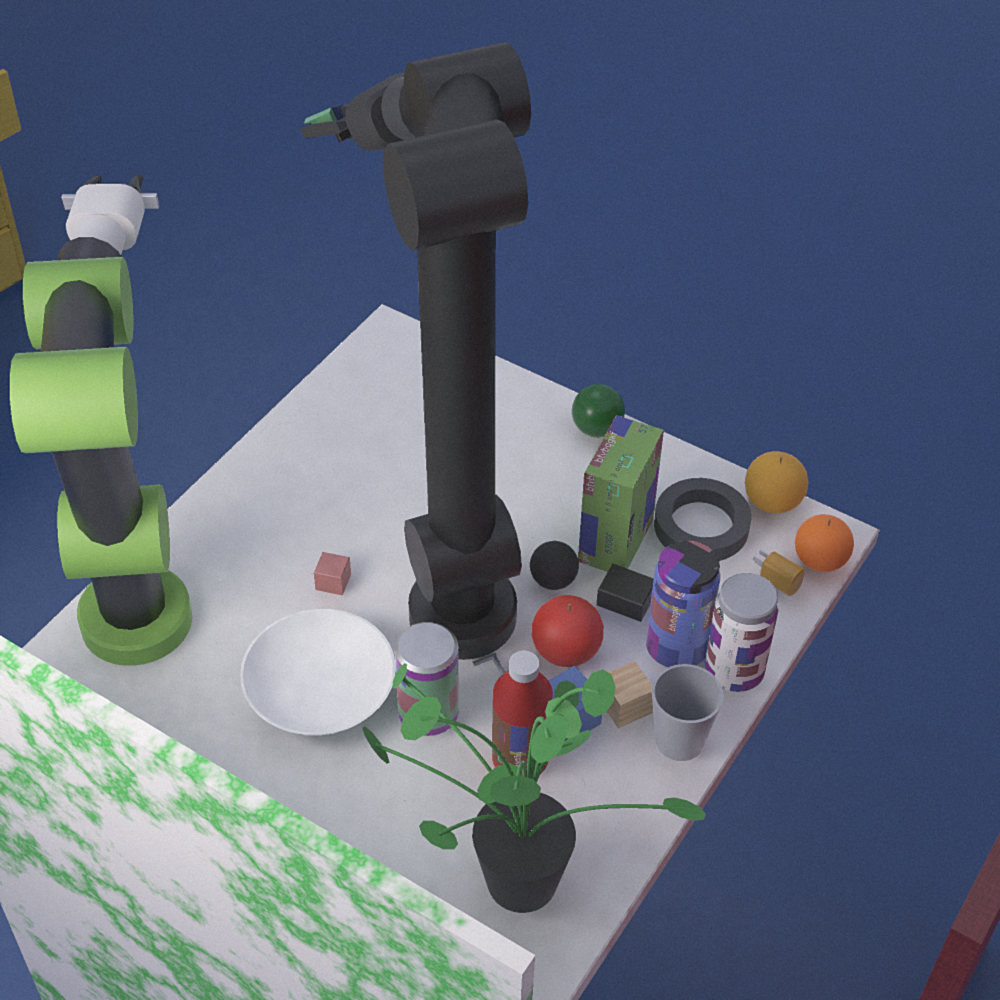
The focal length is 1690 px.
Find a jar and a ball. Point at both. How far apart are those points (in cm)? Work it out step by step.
Jar: at (742, 631), depth ≈ 176.9 cm
Ball: at (596, 409), depth ≈ 206.4 cm
Difference in the image plane ≈ 28.4 cm
Depth difference = 206.4 − 176.9 = 29.5 cm
Distance = √(difference in the image plane² + depth difference²) = √(28.4² + 29.5²) = 40.9 cm
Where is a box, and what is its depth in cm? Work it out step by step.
Pixel: (619, 494)
Opposite edges: (609, 568), (628, 419)
Size in pixels = √((628 − 609)² + (568 − 419)²) = 150 px
Real size ≈ 17.7 cm
Depth = focal length × real size ÷ size in pixels = 1690 × 17.7 ÷ 150 = 199.4 cm
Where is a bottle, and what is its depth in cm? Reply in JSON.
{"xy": [518, 707], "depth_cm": 168.6}
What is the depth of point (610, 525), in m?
1.906
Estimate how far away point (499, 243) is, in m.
3.510
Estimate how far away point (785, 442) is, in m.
3.137
